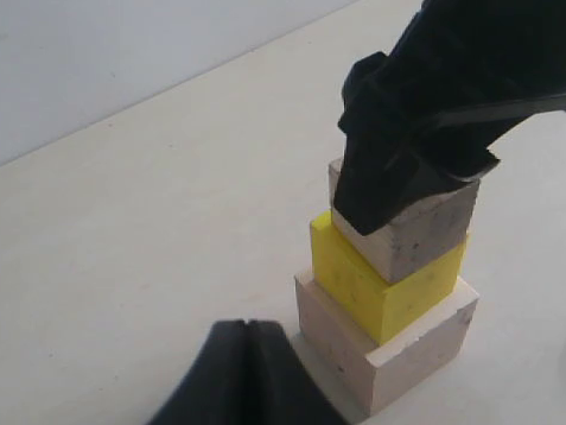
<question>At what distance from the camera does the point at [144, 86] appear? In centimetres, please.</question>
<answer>Roughly 59.9 centimetres from the viewpoint.</answer>
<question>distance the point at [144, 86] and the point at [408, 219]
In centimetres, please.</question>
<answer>Close to 41.6 centimetres.</answer>
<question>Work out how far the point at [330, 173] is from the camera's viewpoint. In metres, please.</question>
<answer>Around 0.283 metres.</answer>
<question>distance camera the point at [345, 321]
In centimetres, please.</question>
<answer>Estimated at 34.9 centimetres.</answer>
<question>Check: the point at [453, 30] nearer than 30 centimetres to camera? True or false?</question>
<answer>True.</answer>
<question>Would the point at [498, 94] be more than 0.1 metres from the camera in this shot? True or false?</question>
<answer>True.</answer>
